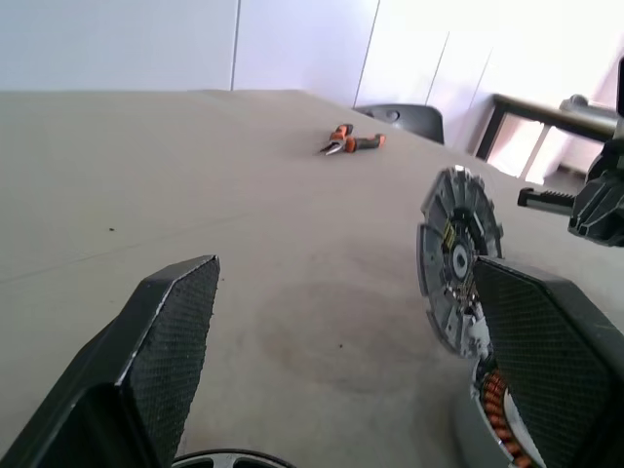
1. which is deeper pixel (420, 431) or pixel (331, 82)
pixel (331, 82)
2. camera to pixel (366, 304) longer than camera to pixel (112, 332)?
yes
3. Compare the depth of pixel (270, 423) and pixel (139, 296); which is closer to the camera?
pixel (139, 296)
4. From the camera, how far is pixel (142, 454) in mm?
62 millimeters
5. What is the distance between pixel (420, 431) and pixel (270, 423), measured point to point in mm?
74 millimeters
